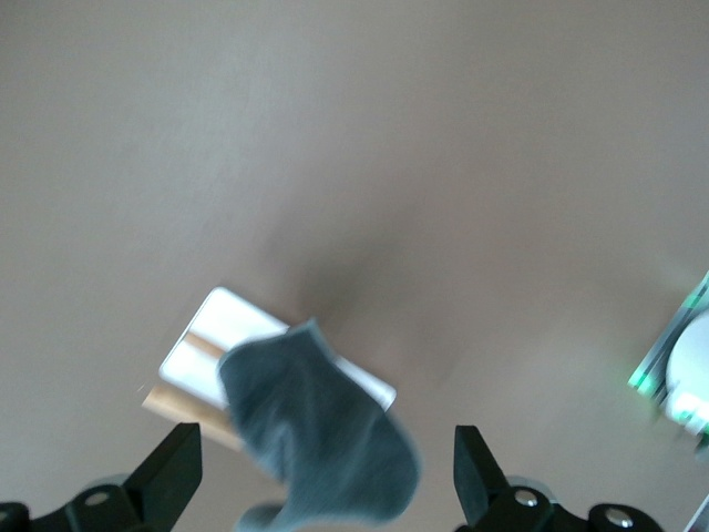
Q: Where along the depth axis is the spot at (319,438), counting from the camera?
A: Roughly 33.3 cm.
Q: For this photo, is the spot at (394,454) or the spot at (618,284) closer to the camera?
A: The spot at (394,454), by the look of it.
Q: For this image, determine the depth of the spot at (547,198).
A: Somewhere near 51.6 cm.
Q: Need depth of the spot at (237,505) from the camera.
A: The spot at (237,505) sits about 47.8 cm away.
Q: For this image, determine the depth of the spot at (489,130).
A: 48.5 cm.
